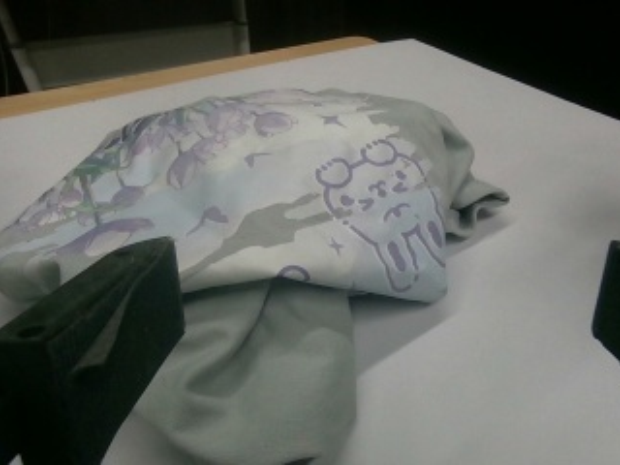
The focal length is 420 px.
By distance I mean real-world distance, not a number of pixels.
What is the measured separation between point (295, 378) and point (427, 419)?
0.179 ft

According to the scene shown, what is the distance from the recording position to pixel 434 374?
0.573ft

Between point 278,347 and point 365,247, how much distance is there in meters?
0.054

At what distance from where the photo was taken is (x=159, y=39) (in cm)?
157.1

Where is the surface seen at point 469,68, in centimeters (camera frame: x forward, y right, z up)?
(47.0, 18.4, 18.9)

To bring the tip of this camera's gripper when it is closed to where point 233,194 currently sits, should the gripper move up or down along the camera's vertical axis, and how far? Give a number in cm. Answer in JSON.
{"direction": "up", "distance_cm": 2.3}

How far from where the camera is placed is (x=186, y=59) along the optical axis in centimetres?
165.5

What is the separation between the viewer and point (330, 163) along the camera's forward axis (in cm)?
19.4

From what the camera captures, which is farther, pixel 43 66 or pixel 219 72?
pixel 43 66

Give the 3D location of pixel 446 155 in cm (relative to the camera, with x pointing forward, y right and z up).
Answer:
(23.9, 8.0, 4.4)

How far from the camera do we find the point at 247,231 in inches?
6.49

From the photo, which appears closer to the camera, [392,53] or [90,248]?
[90,248]

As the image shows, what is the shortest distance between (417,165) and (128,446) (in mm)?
174

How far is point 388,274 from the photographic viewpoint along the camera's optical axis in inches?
7.12

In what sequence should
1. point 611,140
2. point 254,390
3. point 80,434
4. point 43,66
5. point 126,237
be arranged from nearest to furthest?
point 80,434
point 254,390
point 126,237
point 611,140
point 43,66

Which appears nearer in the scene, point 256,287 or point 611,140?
point 256,287

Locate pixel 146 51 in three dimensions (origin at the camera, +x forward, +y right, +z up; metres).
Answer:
(1.573, -0.590, 0.658)

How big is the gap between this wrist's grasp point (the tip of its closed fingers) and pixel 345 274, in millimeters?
57

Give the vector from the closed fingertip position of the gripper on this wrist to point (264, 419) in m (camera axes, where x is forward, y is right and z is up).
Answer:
(0.028, -0.034, -0.054)

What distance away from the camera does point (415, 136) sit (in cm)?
22.1

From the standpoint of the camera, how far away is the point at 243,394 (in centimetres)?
14.8

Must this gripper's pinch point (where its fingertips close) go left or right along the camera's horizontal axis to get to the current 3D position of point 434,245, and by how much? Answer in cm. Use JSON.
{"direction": "right", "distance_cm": 4.1}

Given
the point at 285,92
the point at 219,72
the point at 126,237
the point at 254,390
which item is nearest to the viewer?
the point at 254,390

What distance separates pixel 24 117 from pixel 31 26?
4.762 feet

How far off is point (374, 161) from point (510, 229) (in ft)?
0.357

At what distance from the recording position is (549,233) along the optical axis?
248 mm

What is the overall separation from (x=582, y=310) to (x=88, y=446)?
219 mm
